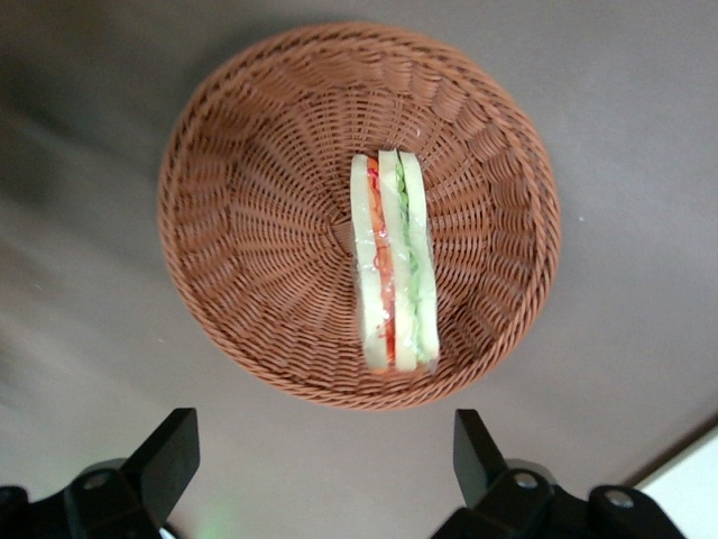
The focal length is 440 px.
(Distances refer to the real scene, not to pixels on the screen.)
Prompt: Can you estimate how far the point at [414, 21] is from the point at [51, 412]? Say it as you would aloud.
Response: Fifty-seven centimetres

Prompt: Can you estimate how far the point at [258, 305] is from the point at [403, 435]? Say it as you would aloud.
Response: Twenty centimetres

Prompt: Can you estimate how far the point at [232, 45] is from the point at [16, 358]? Say it as you would aloud.
Response: Forty-three centimetres

Prompt: What depth would a depth sensor at the camera report for the point at [258, 305]? Say it as you would aloud.
Response: Thirty-nine centimetres

